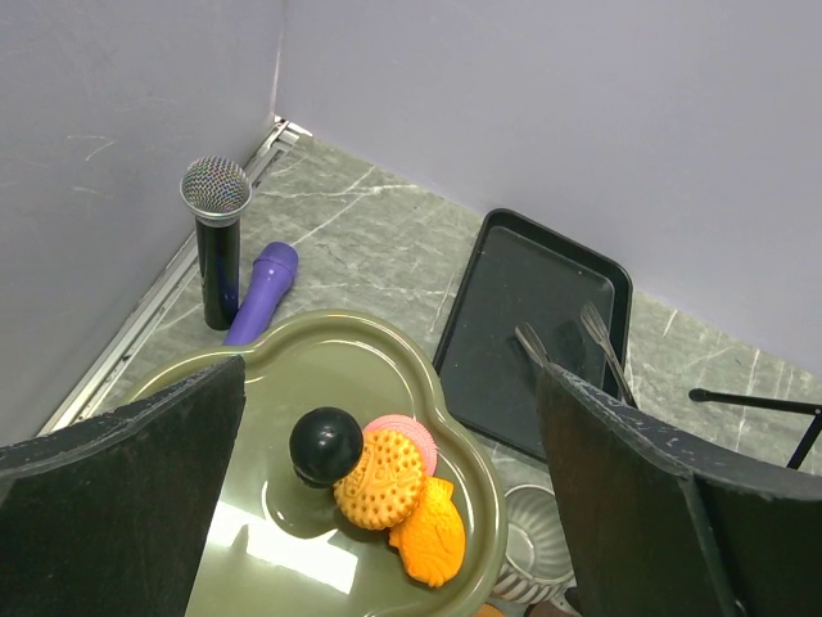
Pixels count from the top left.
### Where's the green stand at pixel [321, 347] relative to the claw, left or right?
That's left.

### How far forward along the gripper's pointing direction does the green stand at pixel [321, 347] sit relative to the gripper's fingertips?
It's 0.088 meters.

